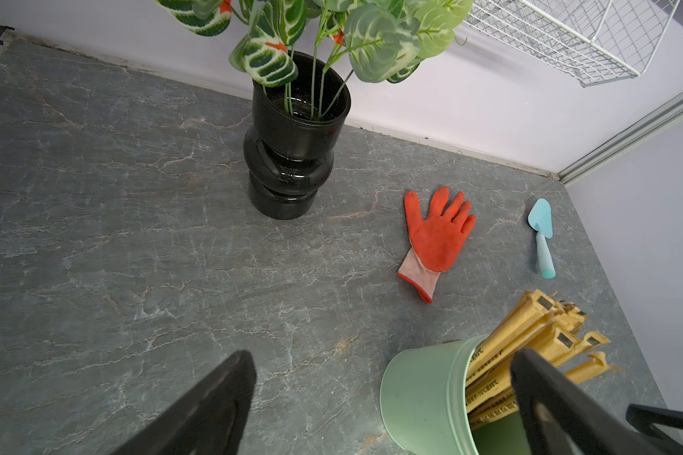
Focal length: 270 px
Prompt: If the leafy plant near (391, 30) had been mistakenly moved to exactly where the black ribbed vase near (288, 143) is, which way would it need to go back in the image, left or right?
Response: Right

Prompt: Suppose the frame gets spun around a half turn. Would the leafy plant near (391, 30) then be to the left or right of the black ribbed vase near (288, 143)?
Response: Left

